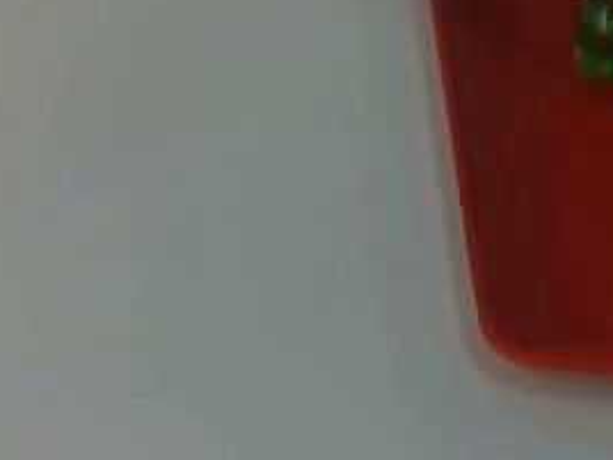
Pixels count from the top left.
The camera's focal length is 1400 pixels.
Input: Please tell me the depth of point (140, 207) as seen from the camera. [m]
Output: About 0.572 metres from the camera.
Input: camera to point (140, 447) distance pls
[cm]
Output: It's 48.8 centimetres away.
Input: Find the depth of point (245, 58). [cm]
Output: 63.2 centimetres or so.
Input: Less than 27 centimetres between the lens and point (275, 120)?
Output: No
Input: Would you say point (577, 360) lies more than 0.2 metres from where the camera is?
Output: Yes
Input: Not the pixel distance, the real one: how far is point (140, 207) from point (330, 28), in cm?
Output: roughly 13.2 centimetres
